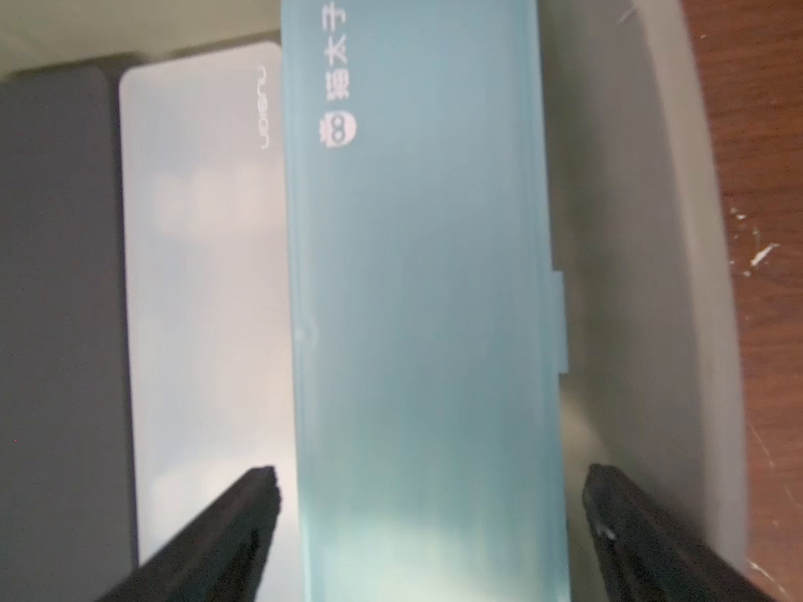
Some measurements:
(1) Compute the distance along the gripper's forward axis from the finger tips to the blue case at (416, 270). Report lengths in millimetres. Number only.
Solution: 27
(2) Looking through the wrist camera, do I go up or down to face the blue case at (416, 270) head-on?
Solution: up
